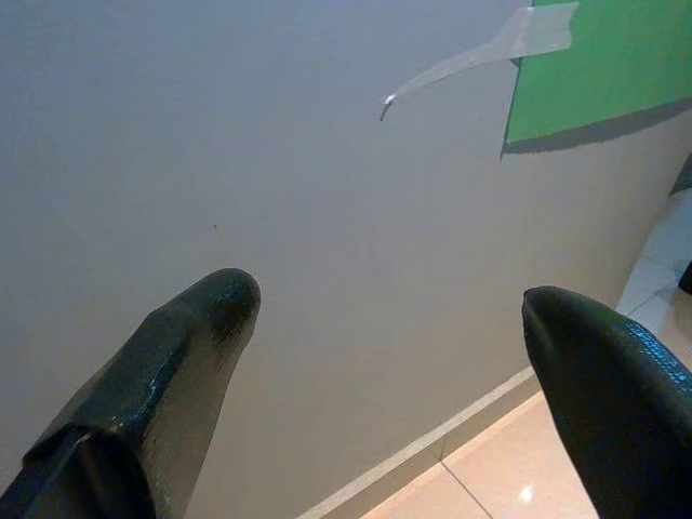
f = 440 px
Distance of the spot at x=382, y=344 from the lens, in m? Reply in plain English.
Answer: In camera coordinates, the spot at x=382, y=344 has a depth of 0.57 metres.
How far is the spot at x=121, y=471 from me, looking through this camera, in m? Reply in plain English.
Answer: The camera sees the spot at x=121, y=471 at a depth of 0.06 metres.
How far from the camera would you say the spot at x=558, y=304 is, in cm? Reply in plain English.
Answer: In this image, the depth of the spot at x=558, y=304 is roughly 9 centimetres.
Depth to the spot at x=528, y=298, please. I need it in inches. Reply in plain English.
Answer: Seen from the camera, the spot at x=528, y=298 lies at a depth of 4 inches.
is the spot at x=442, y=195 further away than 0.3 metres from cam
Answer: yes
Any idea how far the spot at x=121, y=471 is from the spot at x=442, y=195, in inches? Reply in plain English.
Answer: A straight line from the spot at x=121, y=471 to the spot at x=442, y=195 would be 18 inches long.
